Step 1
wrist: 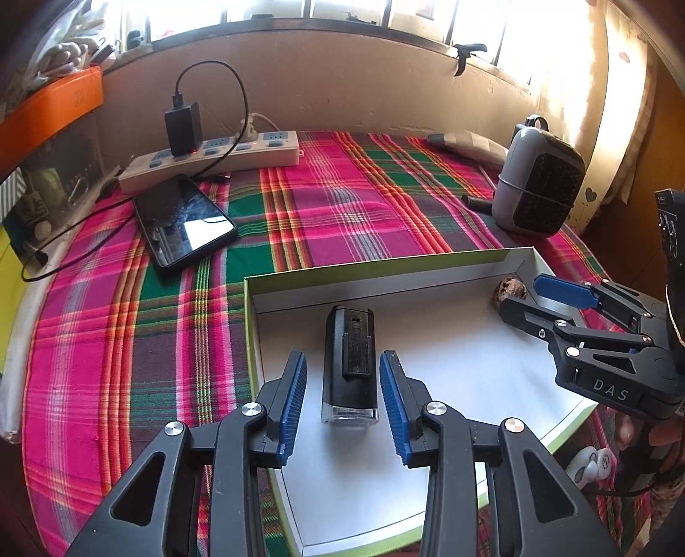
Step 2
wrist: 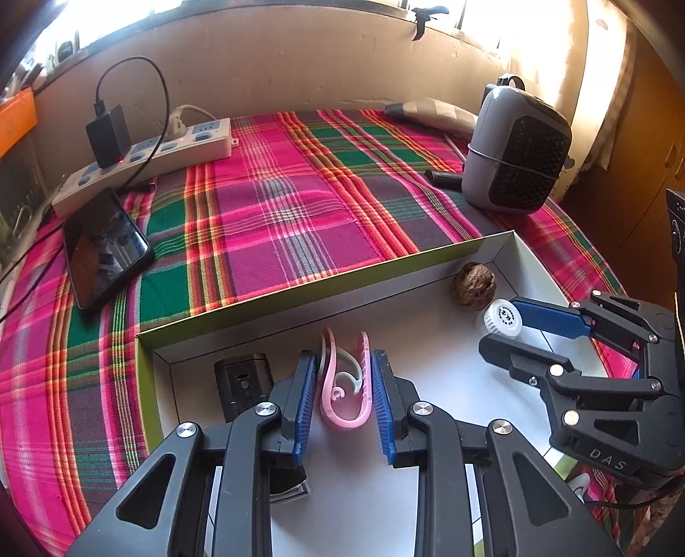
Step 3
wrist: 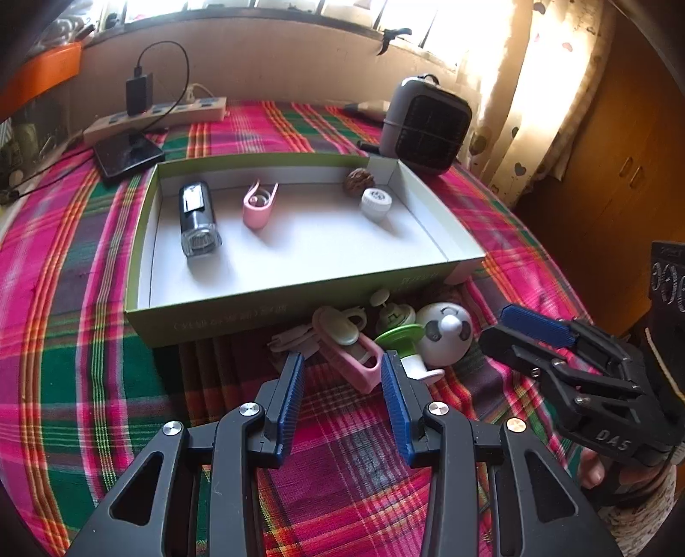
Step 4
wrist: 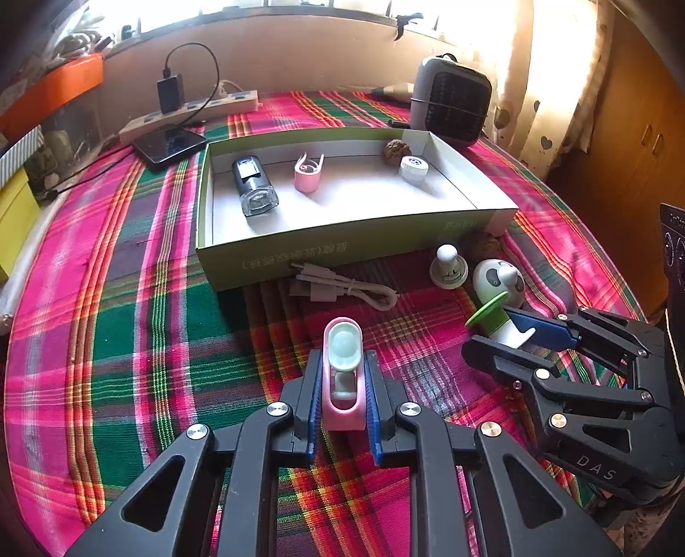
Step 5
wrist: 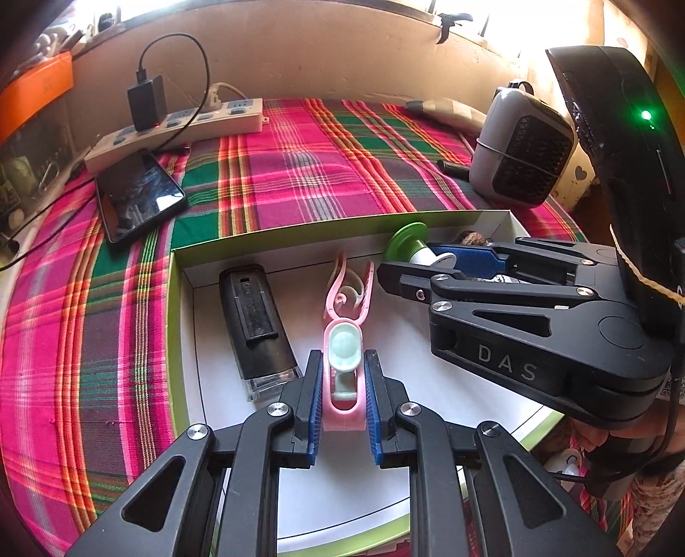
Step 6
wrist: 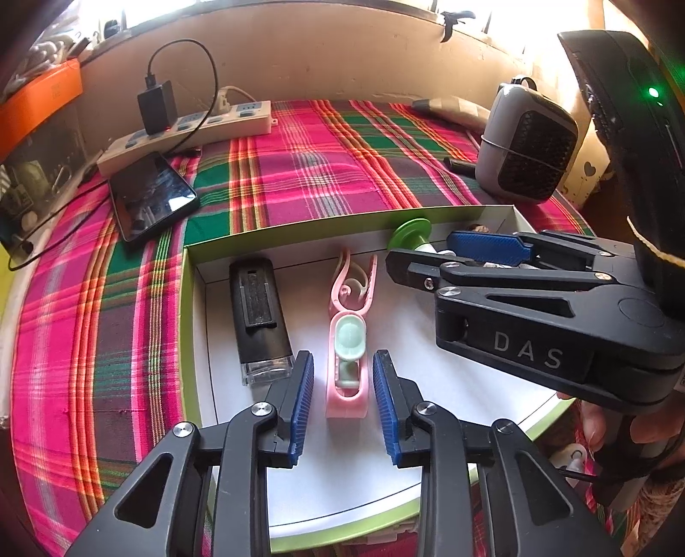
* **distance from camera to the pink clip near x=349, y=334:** 0.118 m
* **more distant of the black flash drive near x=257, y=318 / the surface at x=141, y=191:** The surface at x=141, y=191
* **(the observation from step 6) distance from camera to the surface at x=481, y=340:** 0.065 m
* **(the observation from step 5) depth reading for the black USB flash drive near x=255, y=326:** 0.112 m
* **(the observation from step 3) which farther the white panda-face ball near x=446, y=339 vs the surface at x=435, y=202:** The surface at x=435, y=202
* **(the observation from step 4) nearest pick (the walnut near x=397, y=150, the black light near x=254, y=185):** The black light
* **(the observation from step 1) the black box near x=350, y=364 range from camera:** 0.127 m
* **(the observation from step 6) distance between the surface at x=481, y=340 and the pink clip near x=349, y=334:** 0.064 m
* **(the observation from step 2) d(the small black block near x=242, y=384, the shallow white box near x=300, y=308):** 0.045 m
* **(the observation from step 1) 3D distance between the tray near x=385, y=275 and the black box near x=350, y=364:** 0.066 m
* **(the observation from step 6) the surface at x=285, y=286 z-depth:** 0.153 m
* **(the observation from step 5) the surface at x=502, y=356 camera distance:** 0.062 m
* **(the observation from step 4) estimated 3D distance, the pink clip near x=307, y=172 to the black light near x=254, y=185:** 0.058 m
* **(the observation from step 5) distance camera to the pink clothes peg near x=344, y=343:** 0.112 m
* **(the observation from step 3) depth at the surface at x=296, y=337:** 0.131 m
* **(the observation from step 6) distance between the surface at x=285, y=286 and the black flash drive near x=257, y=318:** 0.038 m
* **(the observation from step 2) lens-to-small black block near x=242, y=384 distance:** 0.101 m
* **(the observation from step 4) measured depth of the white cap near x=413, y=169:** 0.223 m
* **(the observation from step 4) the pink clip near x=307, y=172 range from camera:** 0.210 m
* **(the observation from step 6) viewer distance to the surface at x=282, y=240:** 0.143 m
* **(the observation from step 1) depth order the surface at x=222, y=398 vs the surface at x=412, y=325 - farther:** The surface at x=412, y=325
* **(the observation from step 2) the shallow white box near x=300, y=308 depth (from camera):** 0.126 m
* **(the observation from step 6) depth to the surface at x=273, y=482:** 0.096 m
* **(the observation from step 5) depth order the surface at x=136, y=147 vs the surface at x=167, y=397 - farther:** The surface at x=136, y=147
